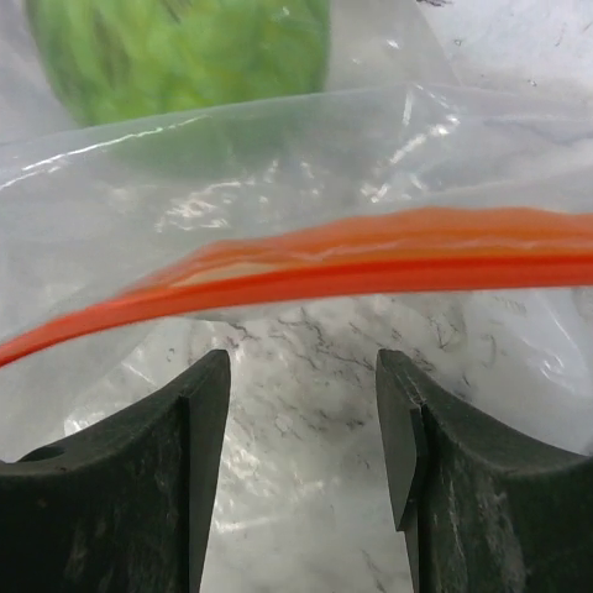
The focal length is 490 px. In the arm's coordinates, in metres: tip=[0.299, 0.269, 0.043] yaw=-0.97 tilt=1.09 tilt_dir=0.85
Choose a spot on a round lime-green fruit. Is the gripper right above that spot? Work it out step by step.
Round lime-green fruit: pixel (243, 46)
Where the gripper would land: (338, 360)
Error right in the picture ≈ -0.034 m
Error up in the picture ≈ 0.126 m
Picture right, in the arm's axes = (cos(yaw), sin(yaw)) = (cos(-0.97), sin(-0.97)) = (0.565, -0.825)
Picture up, in the arm's axes = (-sin(yaw), cos(yaw)) = (0.825, 0.565)
Move = error right * picture right + error up * picture up = -0.034 * (0.565, -0.825) + 0.126 * (0.825, 0.565) = (0.085, 0.099) m
Goal = tip + move = (0.299, 0.269) + (0.085, 0.099) = (0.384, 0.368) m
Distance to move = sqrt(0.085^2 + 0.099^2) = 0.130 m
Lined up (within 0.02 m)? 0.130 >= 0.02, so no
